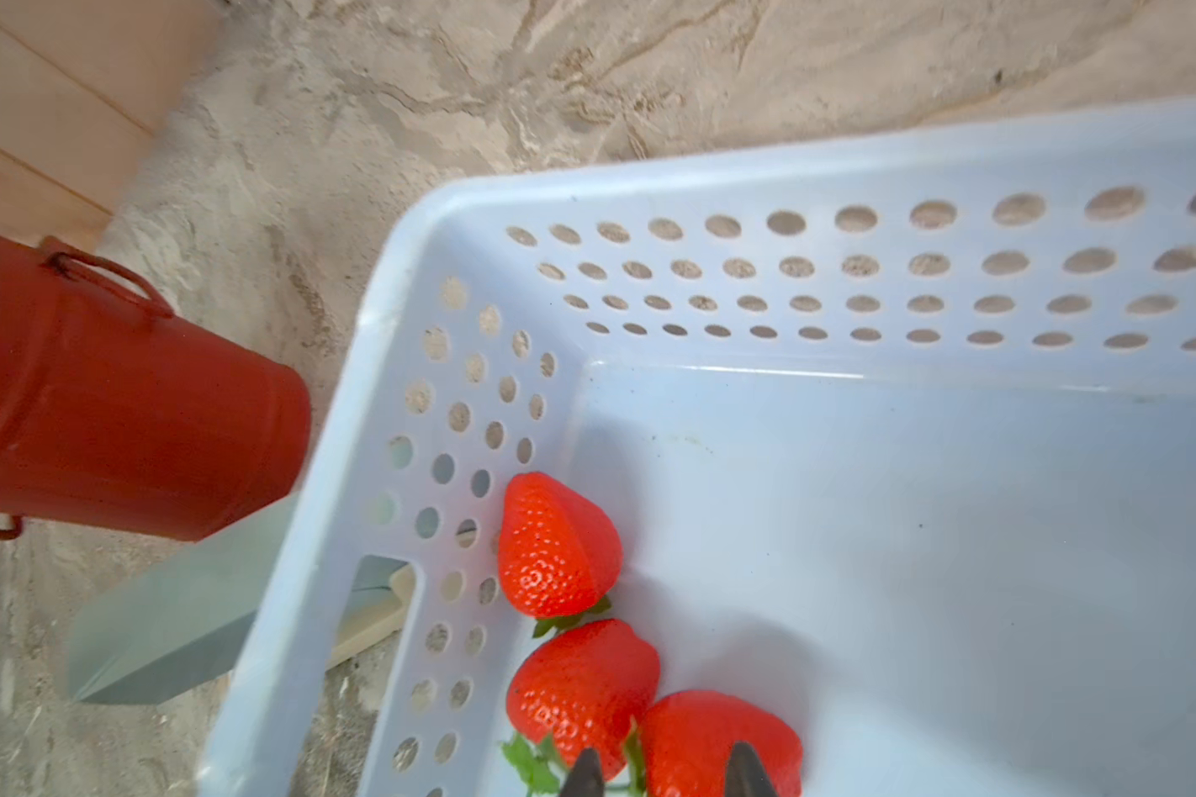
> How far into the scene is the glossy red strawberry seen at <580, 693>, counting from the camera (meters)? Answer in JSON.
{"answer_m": 0.148}
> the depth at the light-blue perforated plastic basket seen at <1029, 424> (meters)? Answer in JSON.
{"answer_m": 0.155}
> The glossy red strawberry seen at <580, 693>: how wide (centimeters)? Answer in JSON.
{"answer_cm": 3.6}
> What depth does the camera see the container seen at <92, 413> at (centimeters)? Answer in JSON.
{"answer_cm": 20.1}
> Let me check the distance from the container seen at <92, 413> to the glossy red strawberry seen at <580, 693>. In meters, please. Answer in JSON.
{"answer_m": 0.203}
